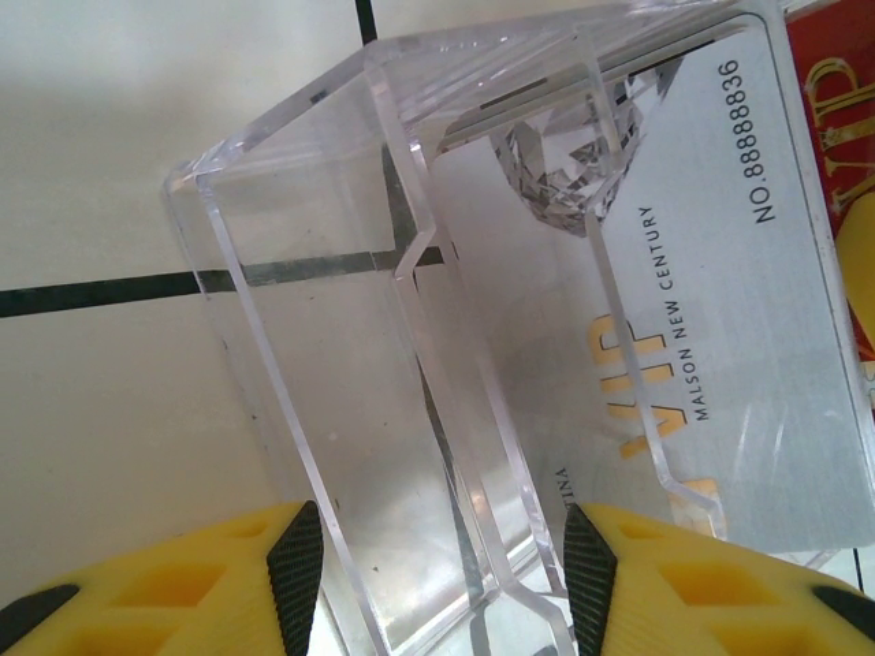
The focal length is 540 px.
- Wrist-cam up/down from the gripper axis toward the silver card at [738, 343]: up
- fingertip advance needed to reach the silver card at [738, 343]: 0.9 cm
- side shift to align with the silver card at [738, 343]: 4.8 cm right
